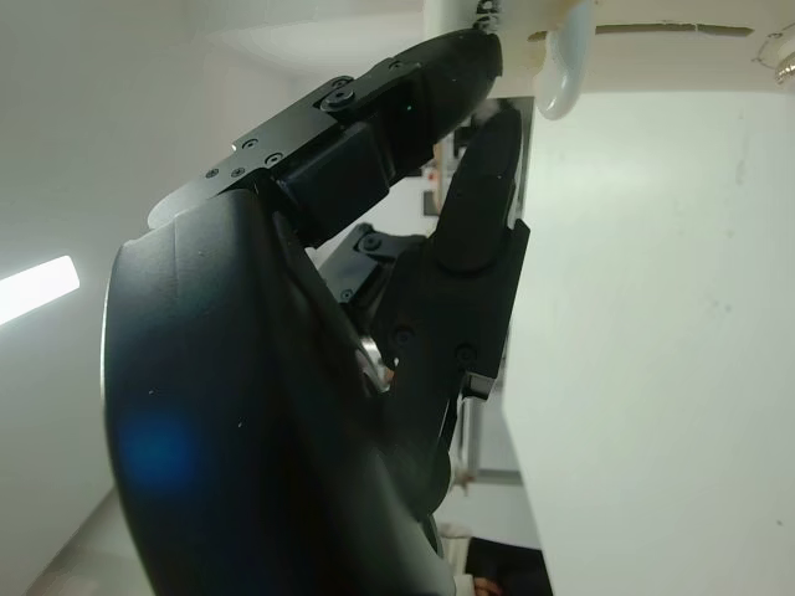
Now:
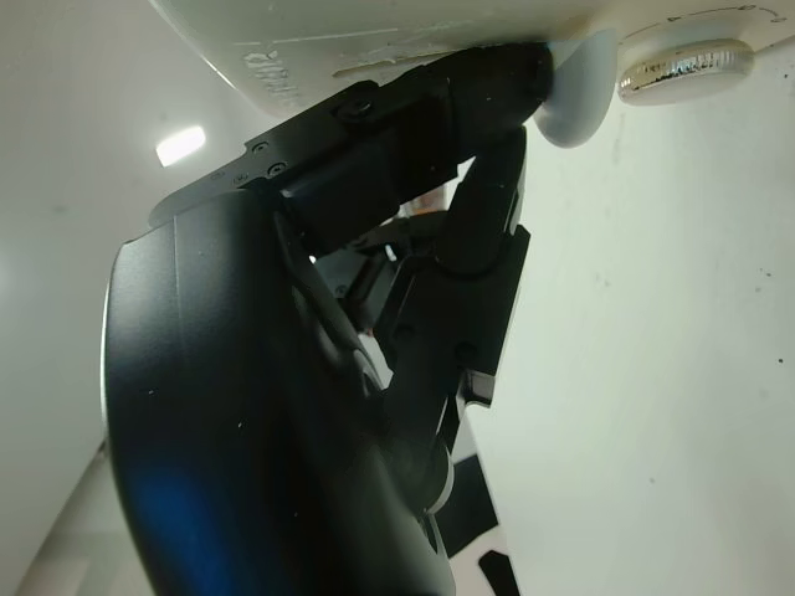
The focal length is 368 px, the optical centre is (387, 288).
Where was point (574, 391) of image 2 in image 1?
[748, 388]
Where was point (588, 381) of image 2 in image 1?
[771, 372]
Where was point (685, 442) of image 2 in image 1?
out of view
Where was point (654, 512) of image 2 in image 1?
out of view
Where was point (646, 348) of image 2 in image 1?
out of view
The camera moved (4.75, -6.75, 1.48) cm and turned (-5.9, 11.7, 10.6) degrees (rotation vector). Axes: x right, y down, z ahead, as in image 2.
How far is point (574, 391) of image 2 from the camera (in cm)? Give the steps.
Match in image 1: (748, 388)
Lens distortion: small
Without the rotation = (748, 388) rotated by (5.9, -11.7, -10.6) degrees = (627, 286)
Disparity in y = 286 - 391 = -105 px
Pixels from centre = 286 - 288 = -2 px
Depth = (focal length * move down - pixels from centre * move ahead) / disparity = (368 * (-6.75) - (-2) * 1.48) / (-105) = (-2484 - (-2.96)) / (-105) = -2481.04 / (-105) = 23.6 cm
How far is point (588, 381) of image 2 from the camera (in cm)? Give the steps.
Match in image 1: (771, 372)
Lens distortion: too large to triangulate
Estimated depth: about 22.0 cm
